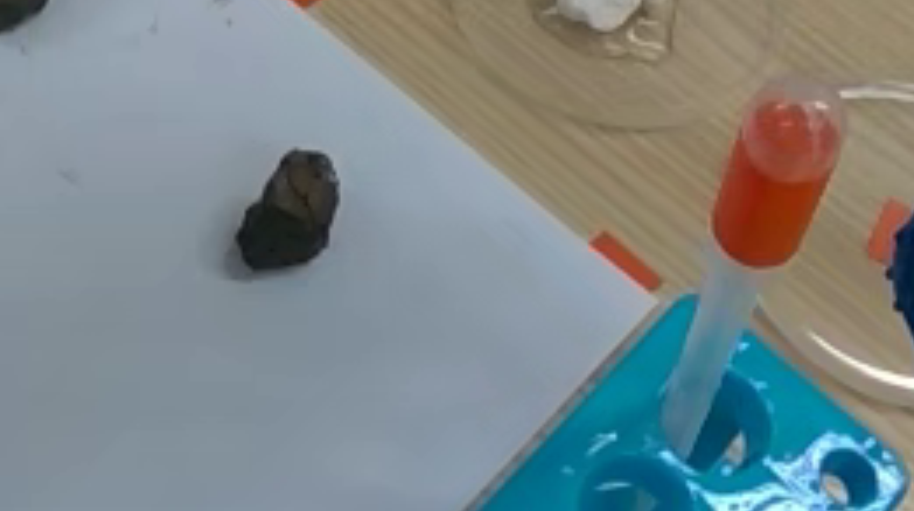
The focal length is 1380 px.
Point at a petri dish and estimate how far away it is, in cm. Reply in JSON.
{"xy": [691, 57], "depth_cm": 36.7}
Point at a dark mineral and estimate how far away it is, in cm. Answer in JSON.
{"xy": [285, 229], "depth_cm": 30.6}
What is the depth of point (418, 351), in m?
0.311
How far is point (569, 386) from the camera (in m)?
0.313
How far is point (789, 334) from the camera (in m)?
0.327
